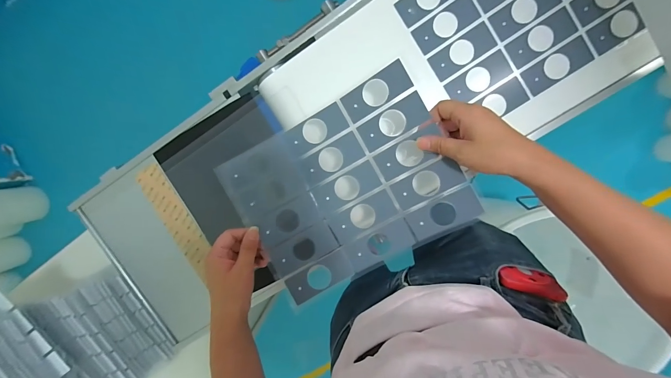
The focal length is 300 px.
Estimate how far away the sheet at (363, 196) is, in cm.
41.5
